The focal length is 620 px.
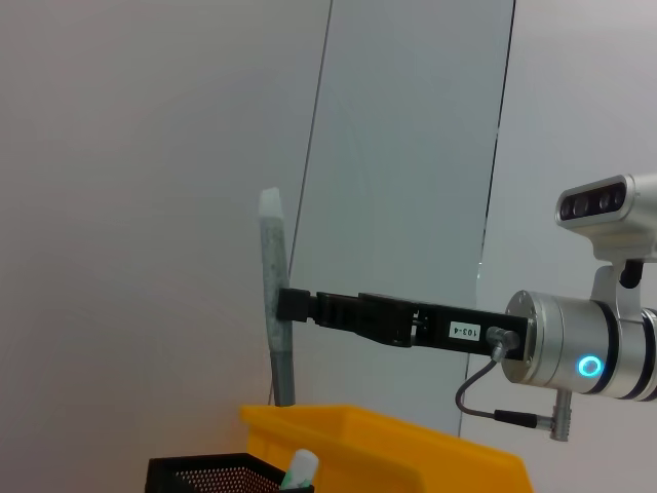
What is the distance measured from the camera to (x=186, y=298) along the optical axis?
517 mm

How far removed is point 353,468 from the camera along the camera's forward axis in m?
0.436

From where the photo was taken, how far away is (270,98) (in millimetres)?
577

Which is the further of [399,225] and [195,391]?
[399,225]

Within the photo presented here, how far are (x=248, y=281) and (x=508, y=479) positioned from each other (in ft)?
0.887

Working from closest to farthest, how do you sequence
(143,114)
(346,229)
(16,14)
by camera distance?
(16,14) → (143,114) → (346,229)

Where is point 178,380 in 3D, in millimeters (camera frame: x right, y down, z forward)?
(-117, 108, 514)

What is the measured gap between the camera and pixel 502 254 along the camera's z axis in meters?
0.905

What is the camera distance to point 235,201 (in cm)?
55.1

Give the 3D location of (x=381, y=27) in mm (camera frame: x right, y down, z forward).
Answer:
(67, -248, 702)

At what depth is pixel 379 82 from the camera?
703 millimetres

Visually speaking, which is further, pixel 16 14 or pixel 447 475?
pixel 447 475

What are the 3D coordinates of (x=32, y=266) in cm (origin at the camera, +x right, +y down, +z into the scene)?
(-19.3, 1.2, 42.1)

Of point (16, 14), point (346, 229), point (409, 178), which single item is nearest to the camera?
point (16, 14)

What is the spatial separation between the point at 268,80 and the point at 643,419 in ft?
1.987

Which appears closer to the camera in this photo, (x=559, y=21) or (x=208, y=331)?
(x=208, y=331)

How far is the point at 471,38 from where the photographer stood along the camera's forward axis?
860 mm

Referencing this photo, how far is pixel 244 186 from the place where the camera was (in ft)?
1.832

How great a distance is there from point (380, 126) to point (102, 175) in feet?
1.148

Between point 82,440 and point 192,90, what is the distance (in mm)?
280

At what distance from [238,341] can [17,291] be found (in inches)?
7.92

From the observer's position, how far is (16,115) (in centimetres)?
40.9

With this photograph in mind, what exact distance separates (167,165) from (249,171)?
8.7 centimetres
